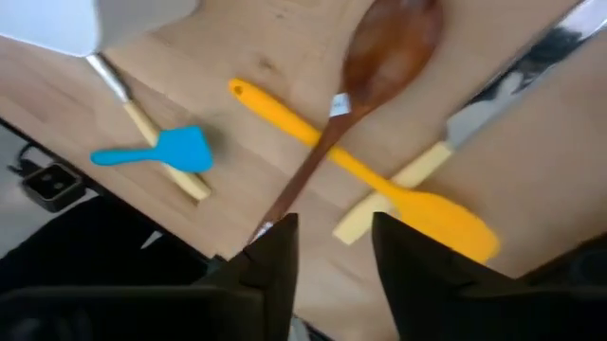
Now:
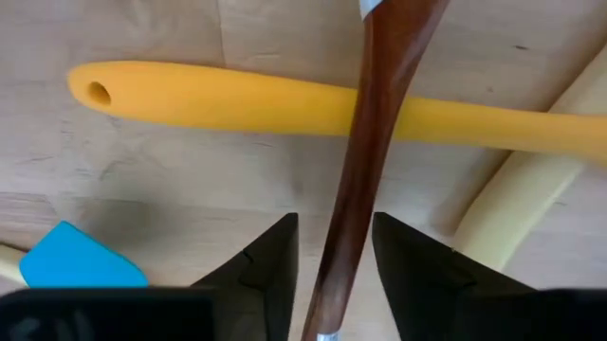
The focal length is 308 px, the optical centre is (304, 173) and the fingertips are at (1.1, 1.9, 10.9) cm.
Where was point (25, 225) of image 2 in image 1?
[167, 117]
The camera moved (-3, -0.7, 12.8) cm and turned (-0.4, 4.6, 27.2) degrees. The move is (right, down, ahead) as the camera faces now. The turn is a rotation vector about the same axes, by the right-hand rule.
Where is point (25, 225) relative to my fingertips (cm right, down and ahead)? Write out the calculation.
Match in image 1: (167, 117)
Lens distortion: small
Corrected for the turn = (167, 117) rotated by (0.4, -4.6, -27.2) degrees = (125, 190)
Disparity in x = 125 - 25 = 100 px
Pixels from centre = 125 - 304 = -179 px
Depth = (focal length × move right - pixels from centre × move ahead) / disparity = (308 × (-3) - (-179) × 12.8) / 100 = (-924 - (-2291.2)) / 100 = 1367.2 / 100 = 13.7 cm
Right of the camera ≈ -12.6 cm
Down from the camera ≈ 2.4 cm
From the fingertips = (right, down, depth) - fingertips = (-12.6, 2.4, 13.7) - (1.1, 1.9, 10.9) = (-13.7, 0.5, 2.8) cm
Would the fingertips close on that exact spot? no
